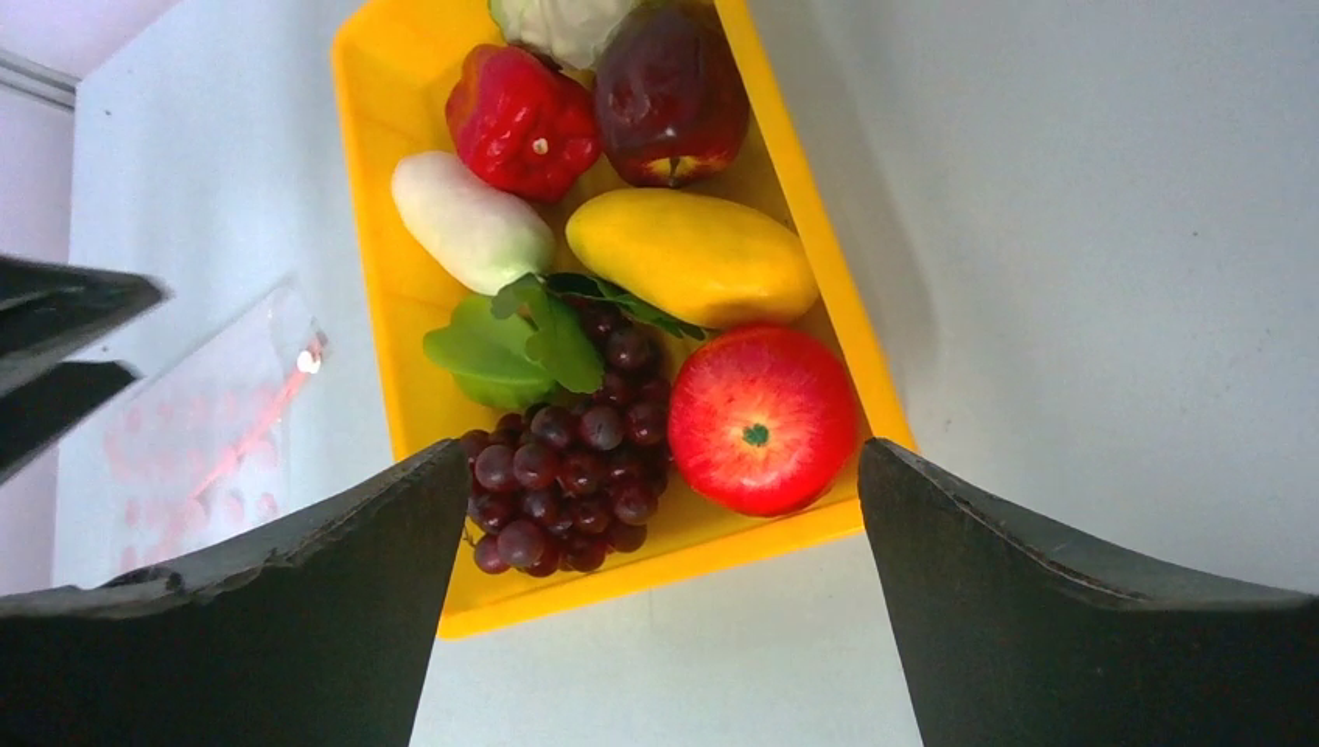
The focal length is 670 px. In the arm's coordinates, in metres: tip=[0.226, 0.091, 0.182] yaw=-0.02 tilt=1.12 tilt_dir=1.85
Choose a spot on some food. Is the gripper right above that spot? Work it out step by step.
Food: at (762, 408)
Where the gripper would land: (812, 462)
Gap right in the image: about -0.014 m
Gap up in the image: about 0.019 m
Image right, in the arm's axes = (cos(yaw), sin(yaw)) = (cos(-0.02), sin(-0.02)) = (1.000, -0.020)
Image up, in the arm's axes = (-sin(yaw), cos(yaw)) = (0.020, 1.000)
Move = gap right * image right + gap up * image up = -0.014 * (1.000, -0.020) + 0.019 * (0.020, 1.000) = (-0.014, 0.019) m
New position = tip + move = (0.226, 0.091) + (-0.014, 0.019) = (0.212, 0.110) m
Distance to move = sqrt((-0.014)^2 + 0.019^2) = 0.024 m
Lined up (within 0.02 m)? 0.024 >= 0.02, so no
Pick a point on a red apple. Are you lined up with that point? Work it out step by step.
Red apple: at (671, 94)
Where the gripper would land: (812, 462)
Gap right in the image: about -0.056 m
Gap up in the image: about 0.157 m
Image right, in the arm's axes = (cos(yaw), sin(yaw)) = (cos(-0.02), sin(-0.02)) = (1.000, -0.020)
Image up, in the arm's axes = (-sin(yaw), cos(yaw)) = (0.020, 1.000)
Move = gap right * image right + gap up * image up = -0.056 * (1.000, -0.020) + 0.157 * (0.020, 1.000) = (-0.053, 0.158) m
New position = tip + move = (0.226, 0.091) + (-0.053, 0.158) = (0.173, 0.249) m
Distance to move = sqrt((-0.053)^2 + 0.158^2) = 0.167 m
Lined up (within 0.02 m)? 0.167 >= 0.02, so no
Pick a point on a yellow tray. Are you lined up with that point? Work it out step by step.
Yellow tray: at (405, 39)
Where the gripper would land: (812, 462)
Gap right in the image: about -0.261 m
Gap up in the image: about 0.268 m
Image right, in the arm's axes = (cos(yaw), sin(yaw)) = (cos(-0.02), sin(-0.02)) = (1.000, -0.020)
Image up, in the arm's axes = (-sin(yaw), cos(yaw)) = (0.020, 1.000)
Move = gap right * image right + gap up * image up = -0.261 * (1.000, -0.020) + 0.268 * (0.020, 1.000) = (-0.256, 0.273) m
New position = tip + move = (0.226, 0.091) + (-0.256, 0.273) = (-0.030, 0.364) m
Distance to move = sqrt((-0.256)^2 + 0.273^2) = 0.374 m
Lined up (within 0.02 m)? 0.374 >= 0.02, so no
